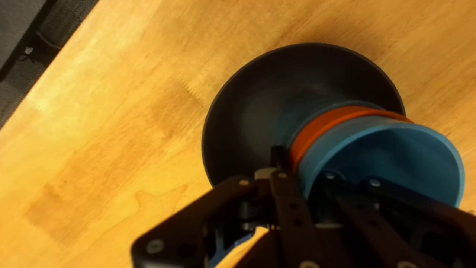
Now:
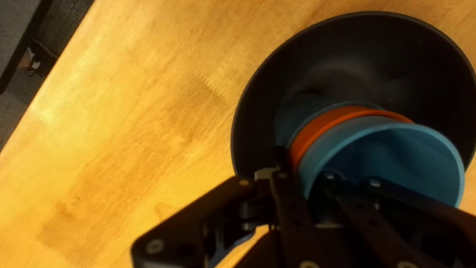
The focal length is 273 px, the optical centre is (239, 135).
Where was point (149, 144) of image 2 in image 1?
[133, 137]
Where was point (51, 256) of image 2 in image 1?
[37, 233]
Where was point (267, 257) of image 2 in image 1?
on the gripper
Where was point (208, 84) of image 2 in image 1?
[189, 88]
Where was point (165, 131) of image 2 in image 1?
[148, 127]
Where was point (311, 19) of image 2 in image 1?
[280, 40]
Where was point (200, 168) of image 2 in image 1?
[178, 161]
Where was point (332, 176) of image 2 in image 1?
on the gripper
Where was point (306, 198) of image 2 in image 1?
on the gripper
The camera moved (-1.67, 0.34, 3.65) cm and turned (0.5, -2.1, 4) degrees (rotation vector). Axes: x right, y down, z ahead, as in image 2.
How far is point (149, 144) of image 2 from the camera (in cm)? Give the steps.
Same point in image 1: (133, 137)
Lens distortion: small
Without the rotation = (133, 137) rotated by (-0.5, 2.1, -4) degrees = (145, 146)
Parallax in x = 145 − 149 = -4 px, too small to triangulate
Depth ≈ 26.6 cm
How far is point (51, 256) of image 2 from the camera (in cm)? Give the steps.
Same point in image 1: (37, 233)
Lens distortion: small
Without the rotation = (37, 233) rotated by (-0.5, 2.1, -4) degrees = (59, 246)
Parallax in y = 246 − 256 = -10 px
Pixels from centre = 246 − 135 = 111 px
Depth = (focal length × move down − pixels from centre × move ahead) / parallax = (273 × 0.34 − 111 × 3.65) / (-10) = (92.82 − 405.15) / (-10) = -312.33 / (-10) = 31.2 cm
